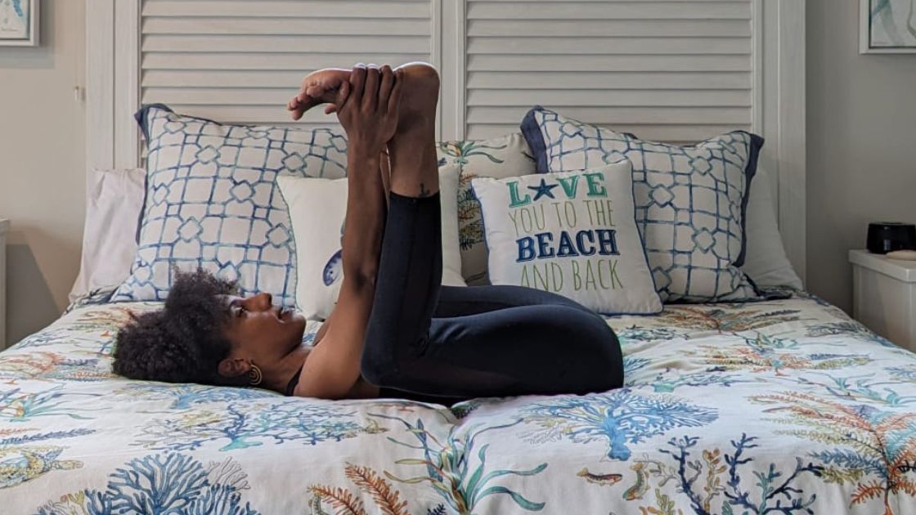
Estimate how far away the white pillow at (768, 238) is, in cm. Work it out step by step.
Edges: (759, 167), (795, 290)
True size ≈ 34.3 cm
Size in pixels = √((795 - 759)² + (290 - 167)²) = 128 px
Focal length ≈ 940 px
Distance from the camera = focal length · true size / size in pixels = 940 · 34.3 / 128 = 251.9 cm
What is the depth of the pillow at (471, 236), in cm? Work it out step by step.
Edges: (455, 140), (484, 284)
True size ≈ 38.2 cm
Size in pixels = √((484 - 455)² + (284 - 140)²) = 147 px
Distance from the camera = focal length · true size / size in pixels = 940 · 38.2 / 147 = 244.3 cm
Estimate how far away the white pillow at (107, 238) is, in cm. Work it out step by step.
Edges: (98, 170), (73, 307)
True size ≈ 37.4 cm
Size in pixels = √((98 - 73)² + (307 - 170)²) = 139 px
Distance from the camera = focal length · true size / size in pixels = 940 · 37.4 / 139 = 252.9 cm
